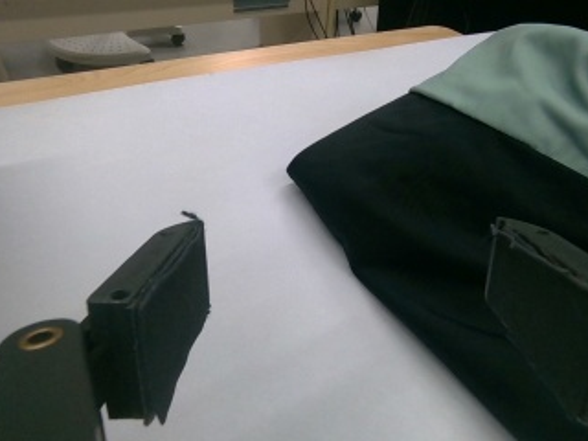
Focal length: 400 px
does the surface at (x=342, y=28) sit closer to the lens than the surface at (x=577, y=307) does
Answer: No
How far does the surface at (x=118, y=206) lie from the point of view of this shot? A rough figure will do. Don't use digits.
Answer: Twenty-four centimetres
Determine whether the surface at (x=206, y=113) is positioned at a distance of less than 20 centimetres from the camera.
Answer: No
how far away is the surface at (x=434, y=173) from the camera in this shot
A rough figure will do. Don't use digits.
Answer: Twenty-one centimetres
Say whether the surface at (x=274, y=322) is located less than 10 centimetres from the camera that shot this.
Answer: No
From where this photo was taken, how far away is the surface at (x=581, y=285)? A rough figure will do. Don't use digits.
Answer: Six centimetres
